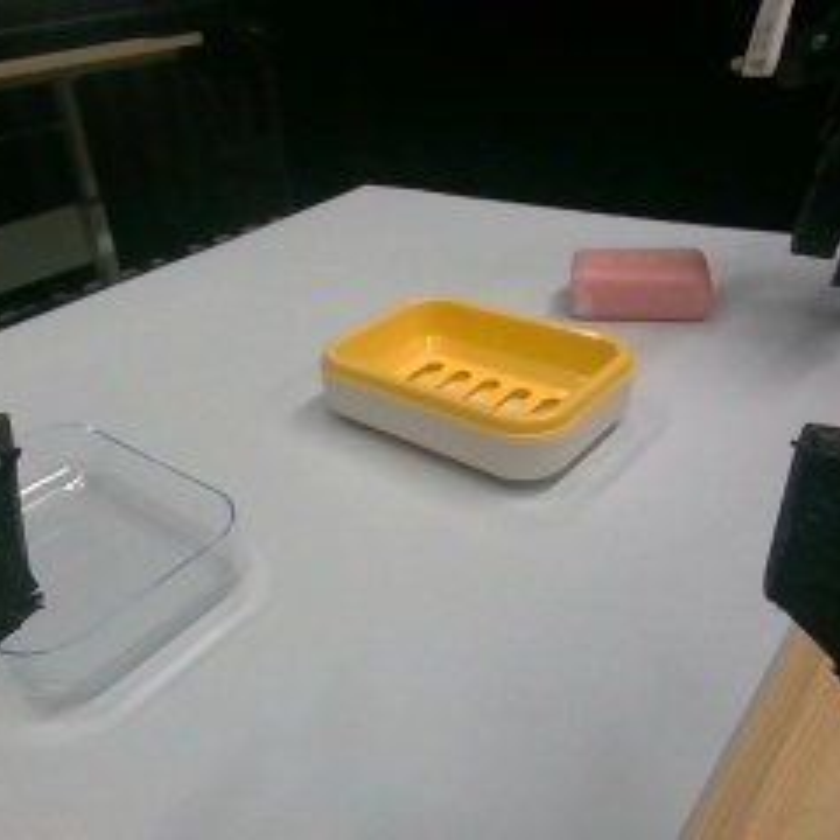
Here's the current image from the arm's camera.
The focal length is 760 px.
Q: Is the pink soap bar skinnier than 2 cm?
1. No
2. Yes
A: 1
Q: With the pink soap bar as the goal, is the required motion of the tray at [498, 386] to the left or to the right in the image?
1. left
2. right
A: 2
